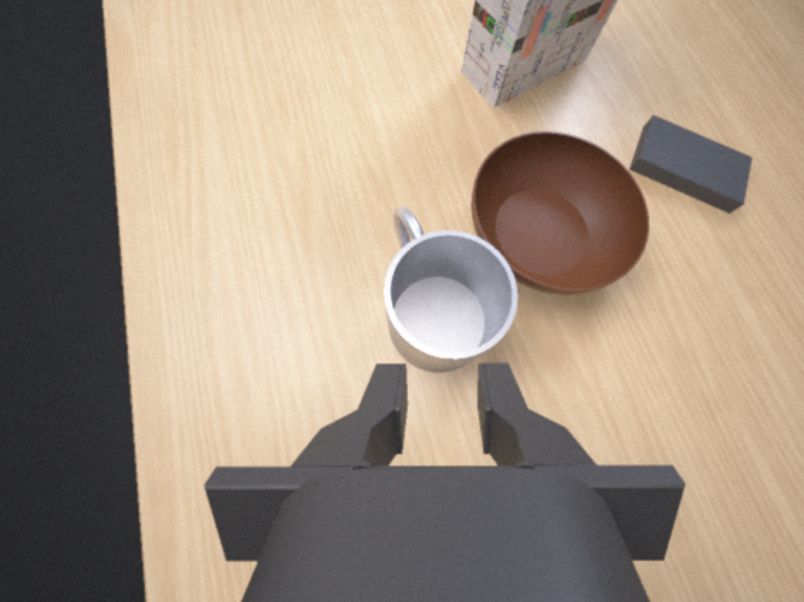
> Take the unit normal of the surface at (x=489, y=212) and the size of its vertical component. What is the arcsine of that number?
51°
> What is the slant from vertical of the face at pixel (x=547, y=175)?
49°
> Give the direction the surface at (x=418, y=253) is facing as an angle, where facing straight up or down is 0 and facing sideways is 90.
89°
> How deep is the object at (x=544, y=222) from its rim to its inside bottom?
4.6 cm
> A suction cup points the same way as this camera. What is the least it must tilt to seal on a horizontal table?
17°
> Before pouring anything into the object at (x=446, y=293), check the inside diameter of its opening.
7.8 cm
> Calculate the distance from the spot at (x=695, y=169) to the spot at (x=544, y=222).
16.4 cm
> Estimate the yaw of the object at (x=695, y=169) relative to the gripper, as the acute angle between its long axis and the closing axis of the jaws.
25°
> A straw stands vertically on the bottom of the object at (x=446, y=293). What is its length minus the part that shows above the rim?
7.6 cm
